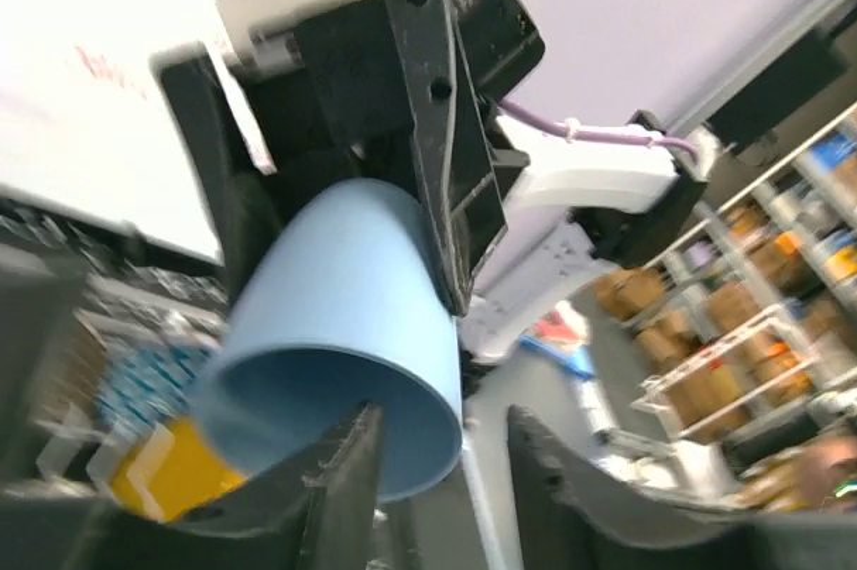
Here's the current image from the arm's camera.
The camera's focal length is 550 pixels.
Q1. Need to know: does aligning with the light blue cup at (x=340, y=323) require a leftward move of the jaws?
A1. Yep.

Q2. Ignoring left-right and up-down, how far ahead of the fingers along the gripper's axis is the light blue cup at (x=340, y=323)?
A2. Approx. 1.1 cm.

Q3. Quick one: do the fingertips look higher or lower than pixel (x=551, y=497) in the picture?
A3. Higher.

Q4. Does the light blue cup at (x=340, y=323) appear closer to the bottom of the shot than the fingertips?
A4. Nope.

